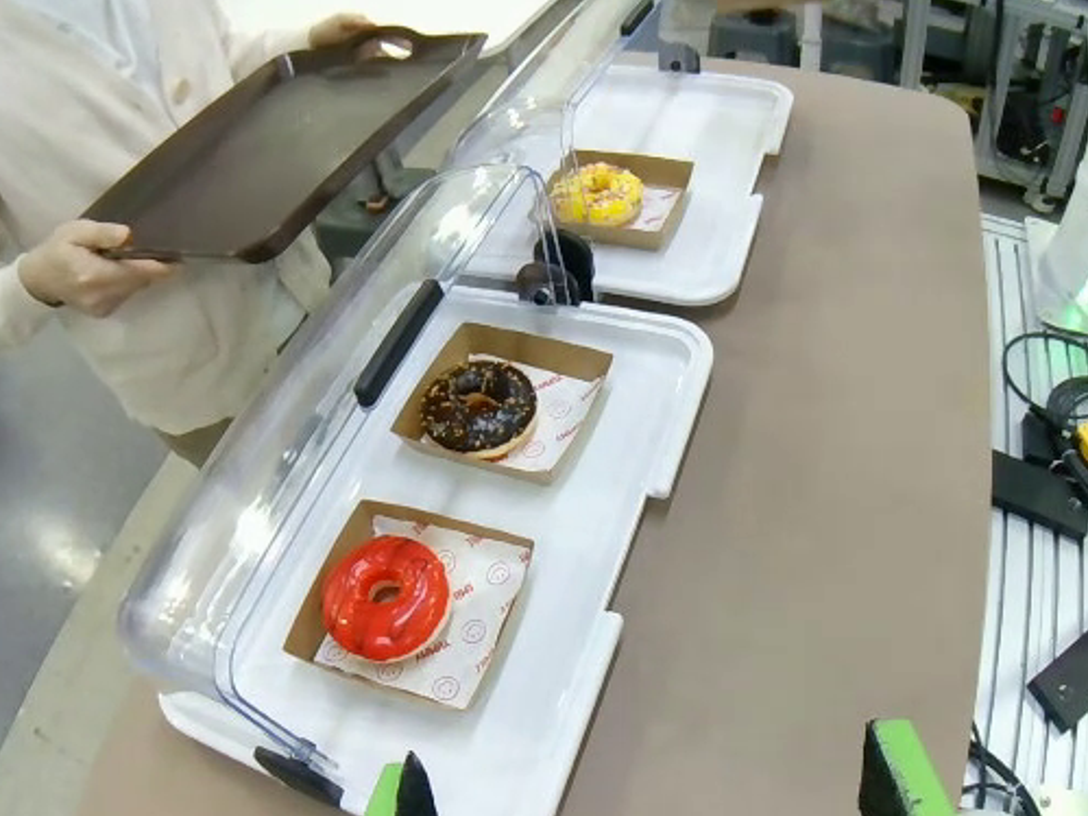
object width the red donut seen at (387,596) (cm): 8.9
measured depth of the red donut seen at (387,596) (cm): 53.3
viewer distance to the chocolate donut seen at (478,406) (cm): 61.4
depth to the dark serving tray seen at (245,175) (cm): 54.1
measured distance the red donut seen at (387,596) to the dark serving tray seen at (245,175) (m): 0.348
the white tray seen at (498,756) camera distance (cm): 48.6
